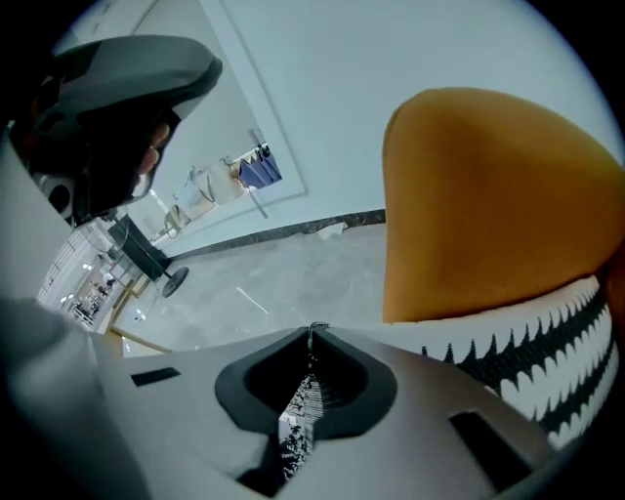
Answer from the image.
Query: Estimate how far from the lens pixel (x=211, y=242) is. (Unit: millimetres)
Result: 1197 mm
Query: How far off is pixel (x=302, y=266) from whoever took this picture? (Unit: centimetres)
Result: 78.2 cm
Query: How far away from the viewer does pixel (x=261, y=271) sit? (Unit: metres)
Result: 0.849 m
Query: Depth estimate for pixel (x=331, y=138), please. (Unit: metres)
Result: 0.584 m
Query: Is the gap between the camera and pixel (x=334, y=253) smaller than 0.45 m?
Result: no
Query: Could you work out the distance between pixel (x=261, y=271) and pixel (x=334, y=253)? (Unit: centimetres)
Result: 44.3 cm
